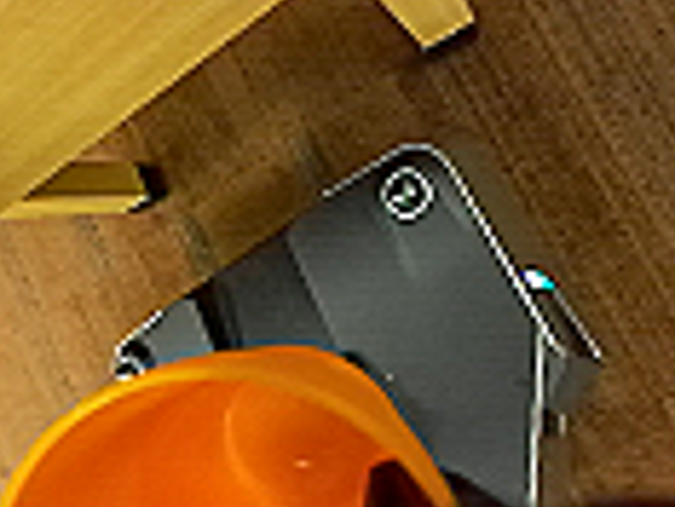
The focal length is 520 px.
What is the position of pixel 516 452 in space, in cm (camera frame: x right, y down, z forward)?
(18.2, 20.3, 53.1)

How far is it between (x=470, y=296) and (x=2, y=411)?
1527 mm

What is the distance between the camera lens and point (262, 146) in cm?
98.0

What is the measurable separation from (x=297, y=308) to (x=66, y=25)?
531mm

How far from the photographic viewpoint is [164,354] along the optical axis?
2.577 feet

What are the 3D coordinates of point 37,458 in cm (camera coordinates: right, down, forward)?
(-7.6, 5.2, 13.1)

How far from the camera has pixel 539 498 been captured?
542mm

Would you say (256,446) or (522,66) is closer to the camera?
(256,446)

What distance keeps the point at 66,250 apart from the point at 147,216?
29.9cm

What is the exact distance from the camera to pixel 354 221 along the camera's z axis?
603 mm

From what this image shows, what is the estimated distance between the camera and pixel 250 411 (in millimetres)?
166

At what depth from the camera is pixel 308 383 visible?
0.412 ft

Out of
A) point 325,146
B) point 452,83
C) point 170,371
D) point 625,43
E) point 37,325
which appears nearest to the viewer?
point 170,371

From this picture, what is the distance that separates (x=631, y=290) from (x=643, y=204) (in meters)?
0.123

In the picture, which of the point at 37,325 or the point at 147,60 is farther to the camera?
the point at 37,325

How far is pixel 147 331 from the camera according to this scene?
80.2 cm

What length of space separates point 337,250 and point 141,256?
2.301ft

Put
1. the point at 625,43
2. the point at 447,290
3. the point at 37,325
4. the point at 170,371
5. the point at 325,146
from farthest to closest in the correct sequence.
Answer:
1. the point at 37,325
2. the point at 325,146
3. the point at 625,43
4. the point at 447,290
5. the point at 170,371

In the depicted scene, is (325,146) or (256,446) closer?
(256,446)

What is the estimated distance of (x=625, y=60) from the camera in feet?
2.329

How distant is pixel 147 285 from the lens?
3.829 ft

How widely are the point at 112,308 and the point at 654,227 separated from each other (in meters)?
1.107

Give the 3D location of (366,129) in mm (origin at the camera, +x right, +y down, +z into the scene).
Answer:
(49, -210, 882)
